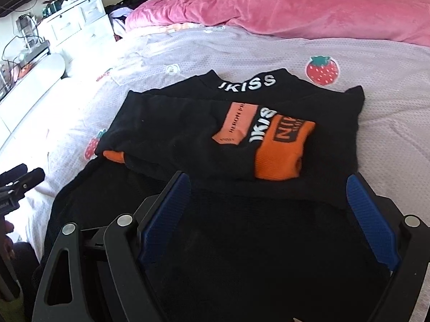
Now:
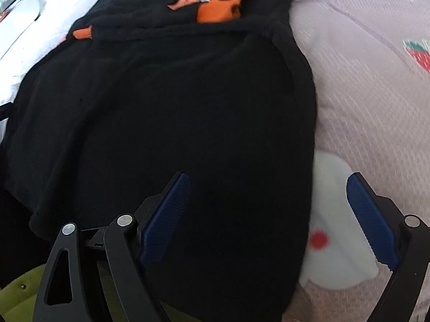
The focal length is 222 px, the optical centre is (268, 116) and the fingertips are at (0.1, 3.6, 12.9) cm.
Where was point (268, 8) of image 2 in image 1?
[333, 148]
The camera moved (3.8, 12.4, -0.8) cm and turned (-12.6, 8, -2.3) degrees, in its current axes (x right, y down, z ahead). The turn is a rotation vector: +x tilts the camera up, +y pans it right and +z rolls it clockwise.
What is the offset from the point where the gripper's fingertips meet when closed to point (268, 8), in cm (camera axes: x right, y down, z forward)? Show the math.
In image 1: (333, 148)
Lens distortion: too large to triangulate
Depth ~ 25.1 cm
Right of the camera ~ 0.0 cm
Down from the camera ~ -13.4 cm
Offset = (right, down, depth) - fingertips = (0.0, -13.4, 25.1) - (0.1, 3.6, 12.9) = (-0.1, -17.0, 12.2) cm
Between the fingers? no
